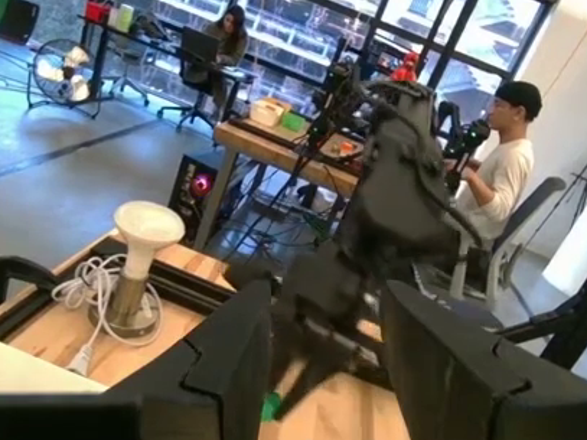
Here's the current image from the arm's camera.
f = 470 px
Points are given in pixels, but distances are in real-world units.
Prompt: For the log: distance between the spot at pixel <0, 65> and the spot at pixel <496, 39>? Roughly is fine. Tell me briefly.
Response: Close to 4.5 metres.

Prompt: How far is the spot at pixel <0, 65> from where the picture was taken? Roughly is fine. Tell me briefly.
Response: Somewhere near 4.0 metres.

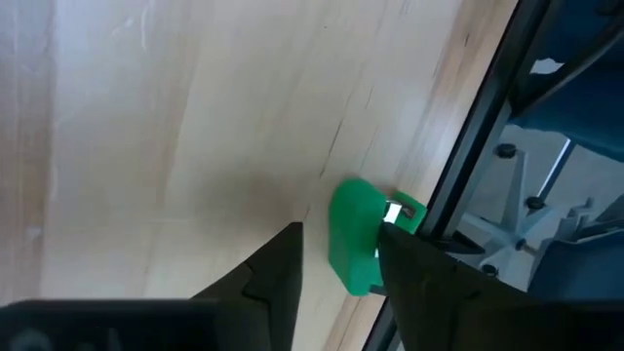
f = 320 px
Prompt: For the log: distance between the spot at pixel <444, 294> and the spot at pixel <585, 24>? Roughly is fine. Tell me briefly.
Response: Close to 0.1 metres.

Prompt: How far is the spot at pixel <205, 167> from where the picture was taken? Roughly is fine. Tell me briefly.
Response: Somewhere near 0.1 metres.

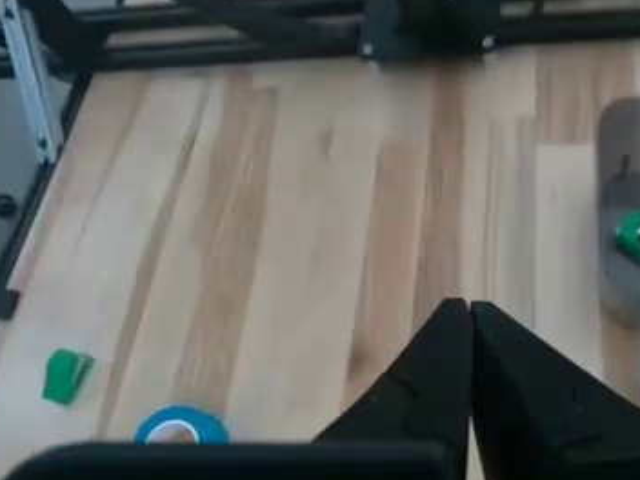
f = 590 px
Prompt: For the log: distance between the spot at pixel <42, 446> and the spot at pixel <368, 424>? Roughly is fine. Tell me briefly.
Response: Close to 0.5 metres.

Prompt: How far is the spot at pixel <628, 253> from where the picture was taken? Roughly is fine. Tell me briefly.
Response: Somewhere near 0.4 metres.

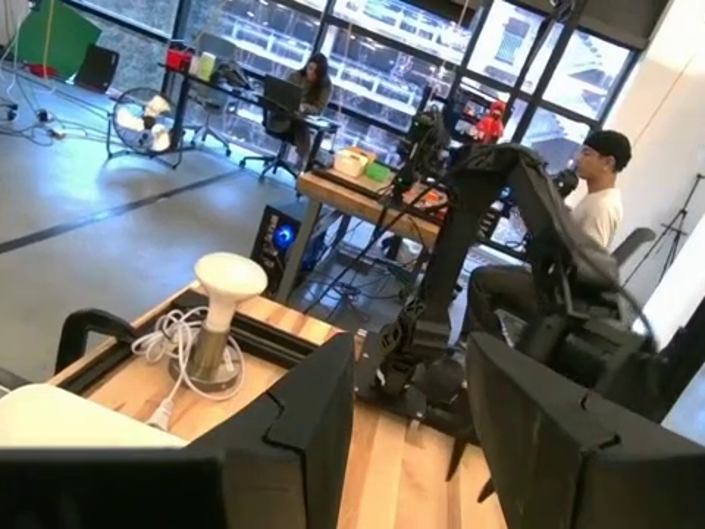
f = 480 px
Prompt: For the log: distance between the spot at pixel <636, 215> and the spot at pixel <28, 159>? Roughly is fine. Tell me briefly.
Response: Close to 4.7 metres.

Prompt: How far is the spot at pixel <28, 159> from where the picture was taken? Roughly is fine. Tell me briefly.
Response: Somewhere near 3.2 metres.

